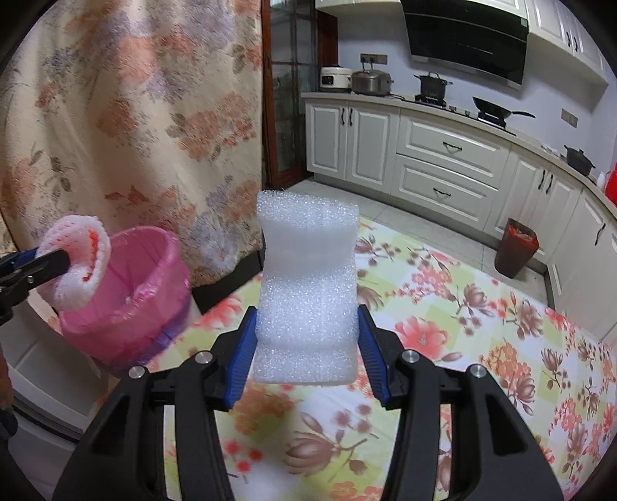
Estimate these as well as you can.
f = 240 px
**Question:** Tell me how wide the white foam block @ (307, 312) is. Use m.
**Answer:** 0.048 meters

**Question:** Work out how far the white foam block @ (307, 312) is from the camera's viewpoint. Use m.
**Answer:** 0.113 meters

